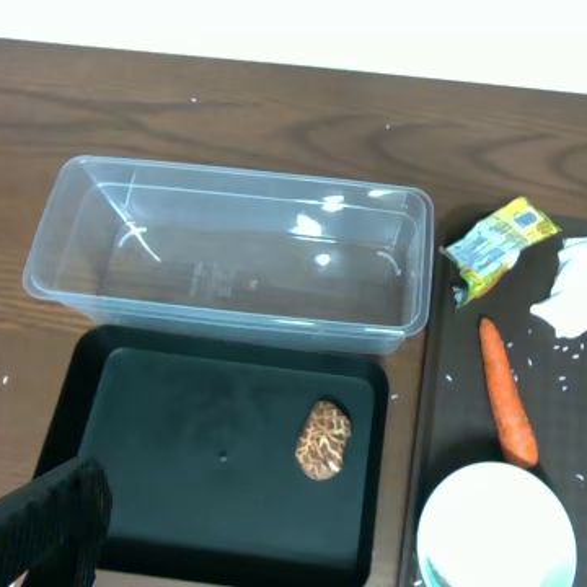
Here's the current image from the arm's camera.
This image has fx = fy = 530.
- For the yellow-green snack wrapper to come early in a sideways sweep across the picture, which side should the sweep start on, right or left?
- Right
- If the black tray at (185,408) were nudged away from the picture's centre line, which way would it travel, left or right?
- Left
- Suppose the yellow-green snack wrapper gets flicked horizontally so it leaves the picture as soon as possible. Does it go left or right?
- Right
